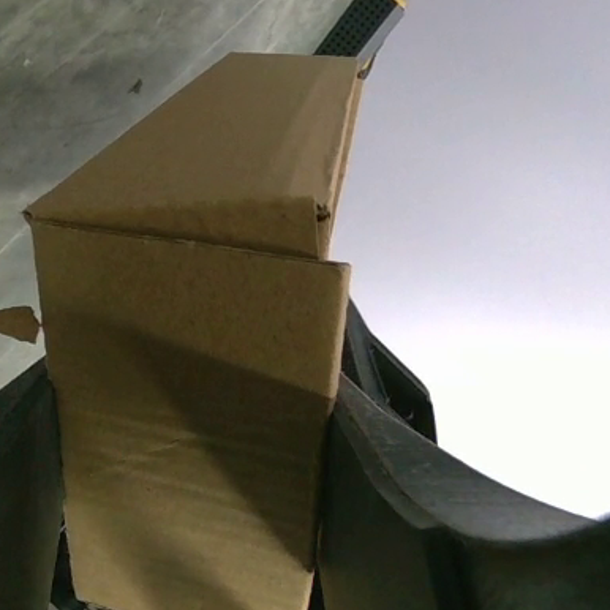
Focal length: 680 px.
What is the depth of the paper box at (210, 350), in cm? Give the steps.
Real span: about 5.1 cm
Endpoints: (46, 341), (338, 358)
Apparent span = sqrt((338 - 46)^2 + (358 - 341)^2) = 292 px
Distance = focal length * real span / apparent span = 680 * 5.1 / 292 = 11.9 cm
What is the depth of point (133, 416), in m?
0.125
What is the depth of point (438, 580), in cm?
6.2
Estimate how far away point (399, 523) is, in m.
0.075
